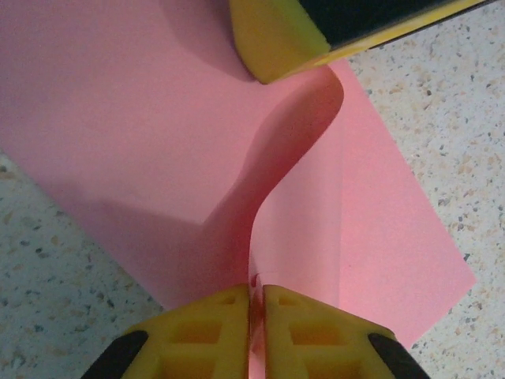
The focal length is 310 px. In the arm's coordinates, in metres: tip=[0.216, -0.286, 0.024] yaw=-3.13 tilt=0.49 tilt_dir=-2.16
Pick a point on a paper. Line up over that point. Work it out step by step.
Paper: at (134, 112)
Going straight down, the gripper lands at: (245, 285)
Error right in the image ≈ -0.034 m
Error up in the image ≈ 0.057 m
Image right, in the arm's axes = (cos(yaw), sin(yaw)) = (cos(-3.13), sin(-3.13)) = (-1.000, -0.012)
Image up, in the arm's axes = (-sin(yaw), cos(yaw)) = (0.012, -1.000)
Move = error right * image right + error up * image up = -0.034 * (-1.000, -0.012) + 0.057 * (0.012, -1.000) = (0.035, -0.057) m
New position = tip + move = (0.216, -0.286) + (0.035, -0.057) = (0.251, -0.343) m
Length of the move = sqrt(0.035^2 + (-0.057)^2) = 0.067 m
Lined up before the move (within 0.02 m)? 0.067 >= 0.02, so no
